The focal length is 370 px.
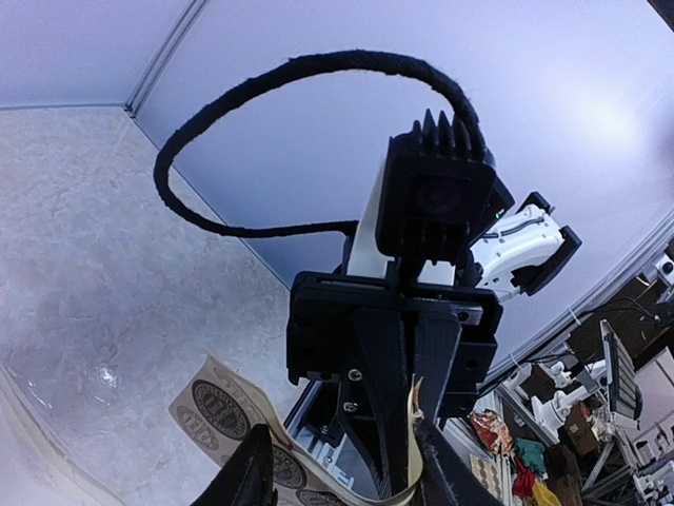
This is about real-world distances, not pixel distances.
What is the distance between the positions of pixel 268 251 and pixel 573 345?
65.5 cm

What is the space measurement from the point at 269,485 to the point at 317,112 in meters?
0.678

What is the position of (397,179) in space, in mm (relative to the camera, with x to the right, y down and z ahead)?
(19, -23, 114)

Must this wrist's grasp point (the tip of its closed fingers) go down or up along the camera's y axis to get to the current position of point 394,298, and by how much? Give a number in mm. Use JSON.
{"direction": "up", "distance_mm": 32}

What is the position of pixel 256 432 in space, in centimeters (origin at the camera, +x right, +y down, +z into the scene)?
(-2.1, 4.5, 8.5)

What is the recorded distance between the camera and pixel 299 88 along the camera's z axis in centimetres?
67.3

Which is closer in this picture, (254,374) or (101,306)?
(101,306)

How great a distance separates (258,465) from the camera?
77 millimetres

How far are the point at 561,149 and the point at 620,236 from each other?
0.209 meters

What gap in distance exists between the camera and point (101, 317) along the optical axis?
1.260 feet

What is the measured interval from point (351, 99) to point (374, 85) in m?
0.051

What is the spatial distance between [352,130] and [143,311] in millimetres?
474

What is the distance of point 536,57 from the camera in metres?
0.535

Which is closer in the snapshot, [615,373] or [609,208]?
[615,373]

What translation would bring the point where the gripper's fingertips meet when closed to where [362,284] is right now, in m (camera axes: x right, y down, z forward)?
(0.010, -0.037, 0.072)

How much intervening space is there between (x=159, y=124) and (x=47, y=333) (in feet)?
2.041

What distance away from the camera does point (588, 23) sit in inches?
18.99

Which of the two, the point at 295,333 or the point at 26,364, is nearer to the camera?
the point at 295,333

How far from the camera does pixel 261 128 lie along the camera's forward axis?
0.716 m

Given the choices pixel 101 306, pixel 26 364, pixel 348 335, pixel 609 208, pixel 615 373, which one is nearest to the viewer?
pixel 348 335

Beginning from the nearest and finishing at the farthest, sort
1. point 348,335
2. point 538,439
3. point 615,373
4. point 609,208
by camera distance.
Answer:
1. point 348,335
2. point 615,373
3. point 609,208
4. point 538,439

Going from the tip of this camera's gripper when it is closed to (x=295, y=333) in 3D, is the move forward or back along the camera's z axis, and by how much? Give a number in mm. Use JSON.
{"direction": "forward", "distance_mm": 64}

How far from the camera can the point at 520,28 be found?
0.528 metres

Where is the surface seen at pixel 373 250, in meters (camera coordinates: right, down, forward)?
(0.016, -0.002, 0.170)

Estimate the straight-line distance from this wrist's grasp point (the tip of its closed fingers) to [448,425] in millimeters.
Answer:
759

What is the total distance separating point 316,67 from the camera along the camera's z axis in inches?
3.87

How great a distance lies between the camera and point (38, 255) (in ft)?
1.185
